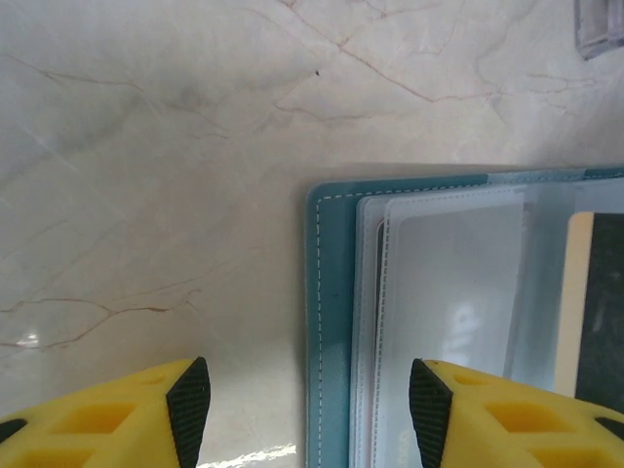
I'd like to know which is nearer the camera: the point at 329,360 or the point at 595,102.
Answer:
That's the point at 329,360.
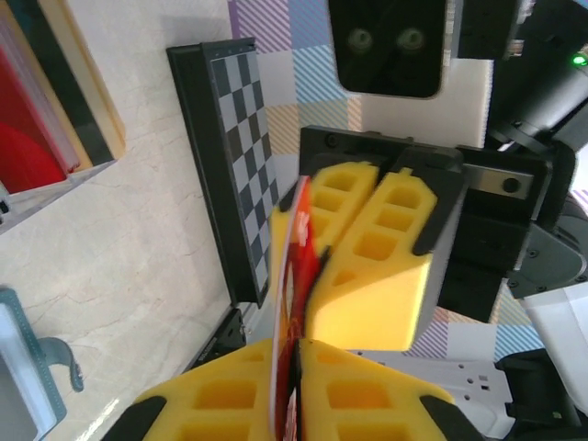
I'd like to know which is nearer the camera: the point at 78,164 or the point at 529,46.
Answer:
That's the point at 529,46.
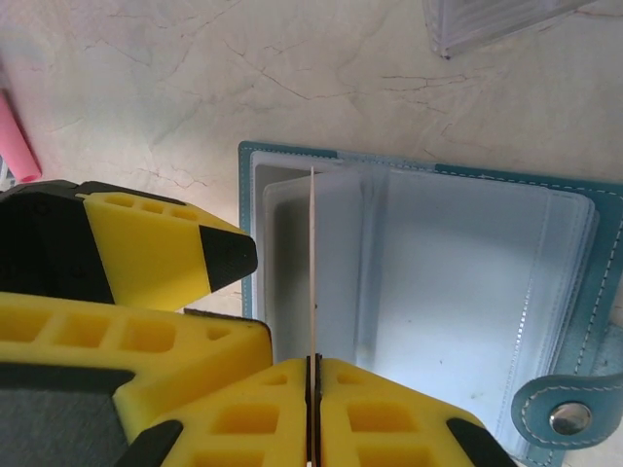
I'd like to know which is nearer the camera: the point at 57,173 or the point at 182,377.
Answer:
That's the point at 182,377.
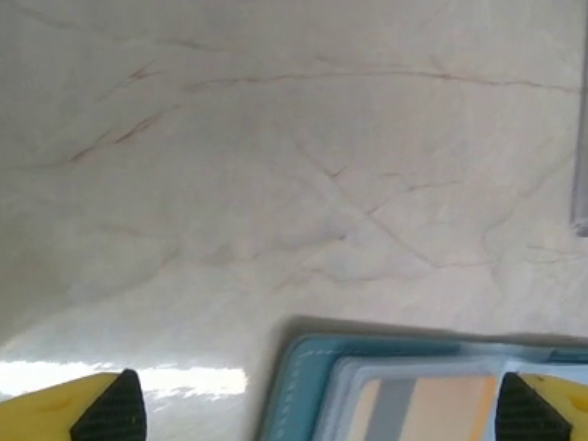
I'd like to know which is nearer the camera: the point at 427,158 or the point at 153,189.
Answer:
That's the point at 153,189.
